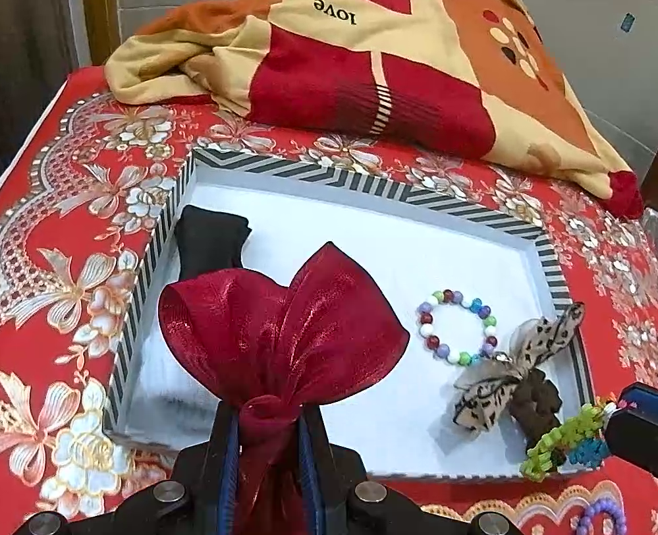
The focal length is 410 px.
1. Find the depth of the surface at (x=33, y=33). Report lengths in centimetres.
40.6 centimetres
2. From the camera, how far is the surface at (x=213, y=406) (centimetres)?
19.2 centimetres
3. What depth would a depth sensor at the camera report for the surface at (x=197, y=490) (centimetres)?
7.3 centimetres
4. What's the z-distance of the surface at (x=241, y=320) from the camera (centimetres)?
10.9 centimetres
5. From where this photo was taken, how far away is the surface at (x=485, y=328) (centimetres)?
30.1 centimetres
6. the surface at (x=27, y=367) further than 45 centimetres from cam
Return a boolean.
False
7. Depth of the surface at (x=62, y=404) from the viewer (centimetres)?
19.4 centimetres
